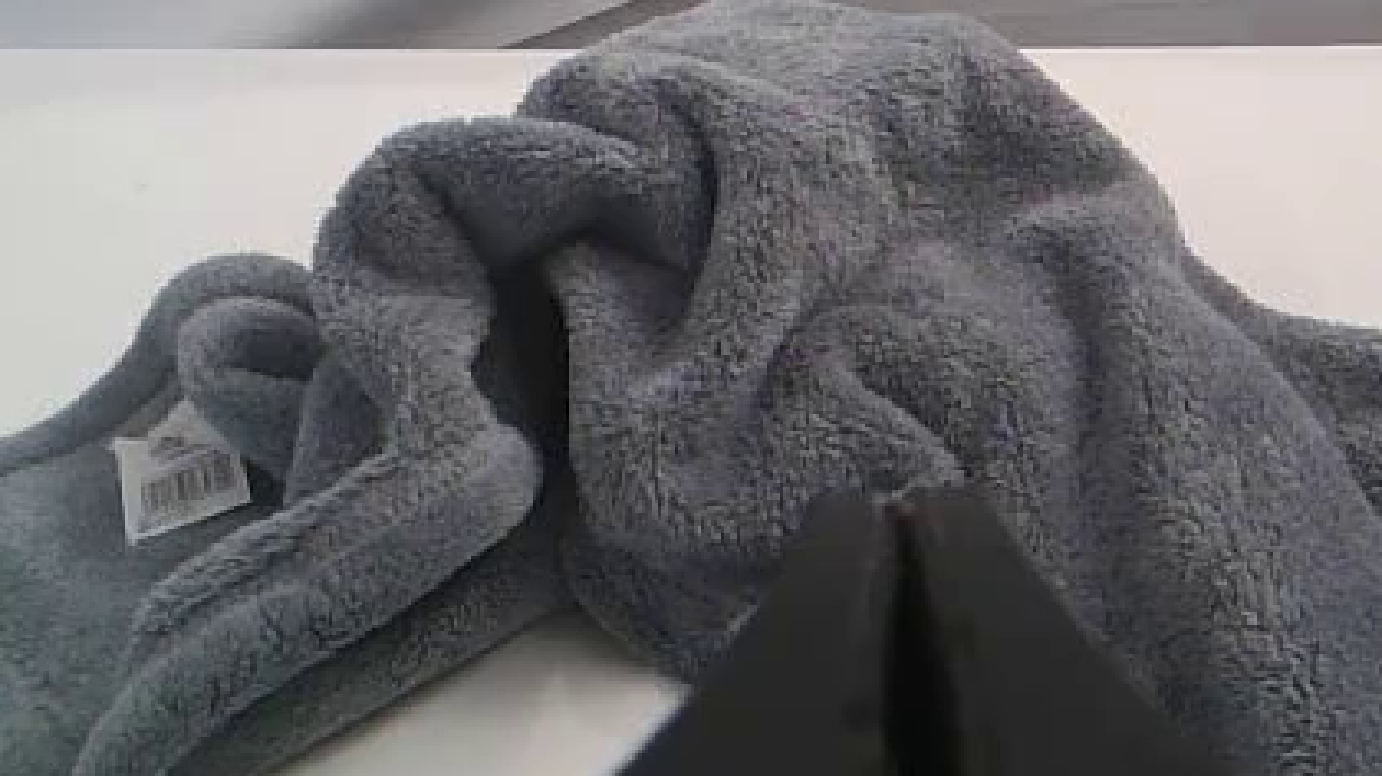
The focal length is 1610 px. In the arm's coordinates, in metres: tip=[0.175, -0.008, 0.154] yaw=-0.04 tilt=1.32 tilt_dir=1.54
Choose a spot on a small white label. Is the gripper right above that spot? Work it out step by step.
Small white label: at (179, 481)
Going straight down, the gripper lands: below the image
Error right in the image ≈ -0.186 m
Error up in the image ≈ 0.233 m
Image right, in the arm's axes = (cos(yaw), sin(yaw)) = (cos(-0.04), sin(-0.04)) = (0.999, -0.040)
Image up, in the arm's axes = (-sin(yaw), cos(yaw)) = (0.040, 0.999)
Move = error right × image right + error up × image up = -0.186 × (0.999, -0.040) + 0.233 × (0.040, 0.999) = (-0.176, 0.240) m
New position = tip + move = (0.175, -0.008) + (-0.176, 0.240) = (-0.001, 0.232) m
Distance to move = √((-0.176)² + 0.240²) = 0.298 m
Lined up (within 0.02 m)? 0.298 ≥ 0.02, so no
